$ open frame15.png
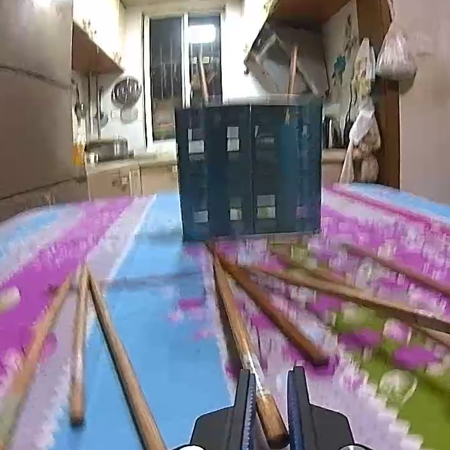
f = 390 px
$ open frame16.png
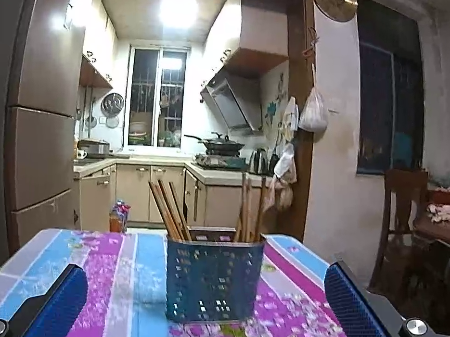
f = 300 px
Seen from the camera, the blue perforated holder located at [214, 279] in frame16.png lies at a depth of 16.4 inches.
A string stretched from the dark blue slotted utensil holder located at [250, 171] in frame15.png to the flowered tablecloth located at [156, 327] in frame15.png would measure 8.0 inches.
